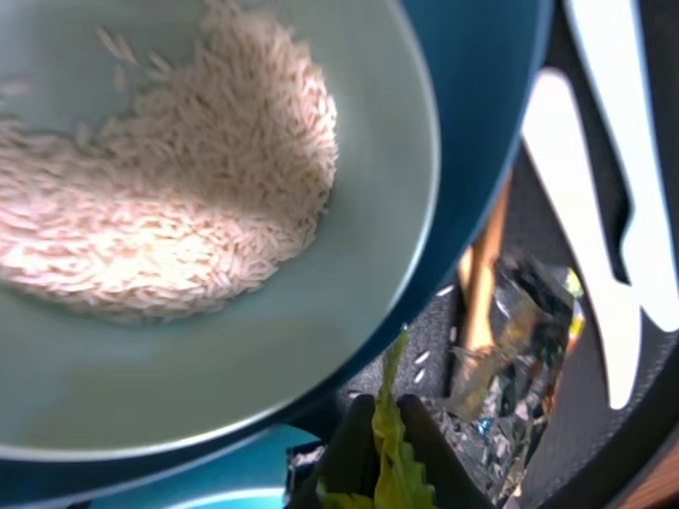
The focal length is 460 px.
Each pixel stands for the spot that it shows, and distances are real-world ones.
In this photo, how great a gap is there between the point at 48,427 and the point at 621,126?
0.188 meters

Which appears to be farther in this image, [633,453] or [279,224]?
[633,453]

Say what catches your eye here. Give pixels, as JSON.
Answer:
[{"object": "wrapper", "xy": [501, 381]}]

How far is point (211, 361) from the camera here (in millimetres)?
130

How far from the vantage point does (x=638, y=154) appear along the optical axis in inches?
6.16

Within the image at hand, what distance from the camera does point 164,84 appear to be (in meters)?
0.115

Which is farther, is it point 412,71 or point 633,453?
point 633,453

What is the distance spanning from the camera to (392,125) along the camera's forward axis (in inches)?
4.78

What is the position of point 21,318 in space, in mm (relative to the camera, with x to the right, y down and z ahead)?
(-77, 16, 120)

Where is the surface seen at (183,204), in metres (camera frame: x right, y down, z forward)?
(-0.041, -0.013, 0.128)

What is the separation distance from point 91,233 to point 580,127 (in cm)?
15.2

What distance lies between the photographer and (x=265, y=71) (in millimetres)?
120

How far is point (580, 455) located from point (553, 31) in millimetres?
201

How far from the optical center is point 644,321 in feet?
0.638

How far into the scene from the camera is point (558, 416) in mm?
206

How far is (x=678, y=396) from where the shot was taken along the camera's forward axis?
0.209 metres

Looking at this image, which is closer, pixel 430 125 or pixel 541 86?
pixel 430 125

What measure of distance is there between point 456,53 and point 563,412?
0.176m
